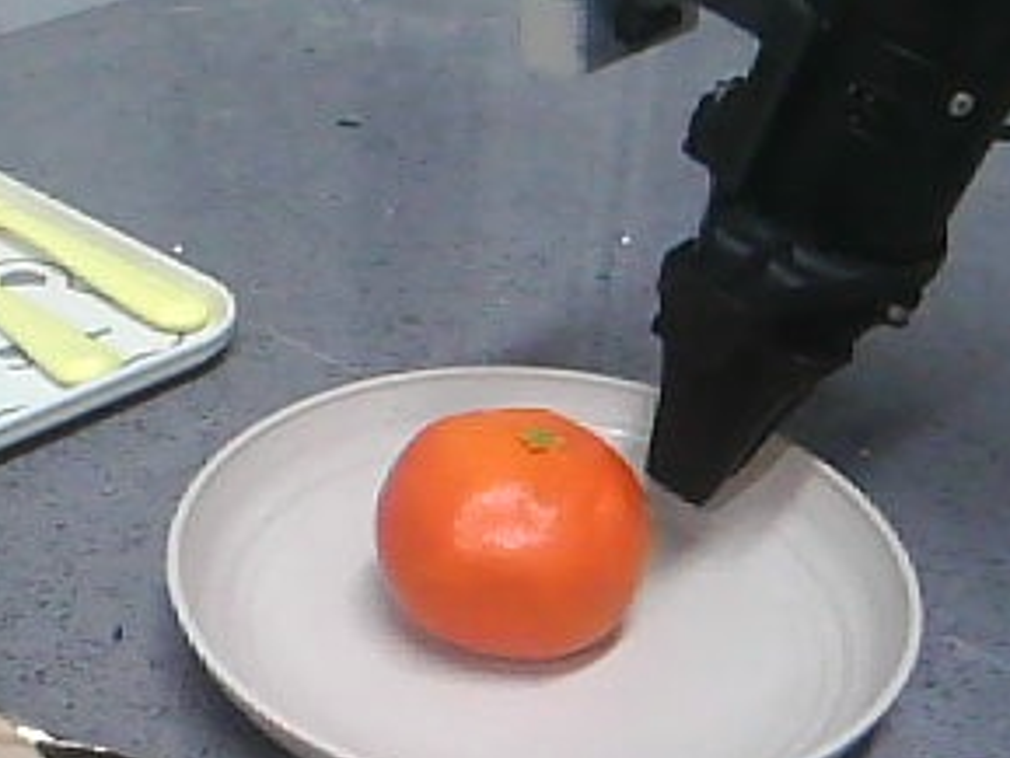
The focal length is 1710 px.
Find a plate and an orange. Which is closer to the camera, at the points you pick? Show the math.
Plate: pixel (770, 633), depth: about 47.3 cm
Orange: pixel (515, 518), depth: about 42.7 cm
Compare the depths: 42.7 < 47.3
Closer to the camera: orange
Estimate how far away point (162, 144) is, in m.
0.74
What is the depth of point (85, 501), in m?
0.51
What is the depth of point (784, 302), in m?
0.44
